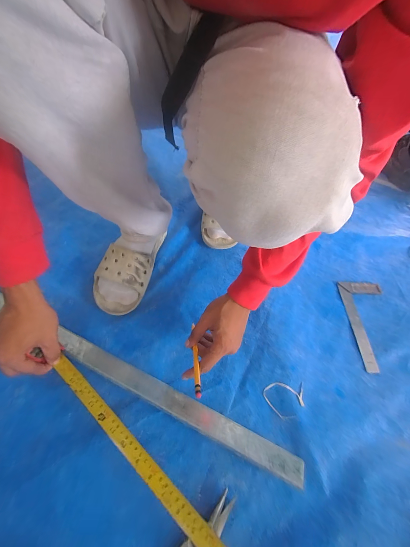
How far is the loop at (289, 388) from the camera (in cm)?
40.7
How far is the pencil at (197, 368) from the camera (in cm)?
38.0
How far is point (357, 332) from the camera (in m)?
0.496
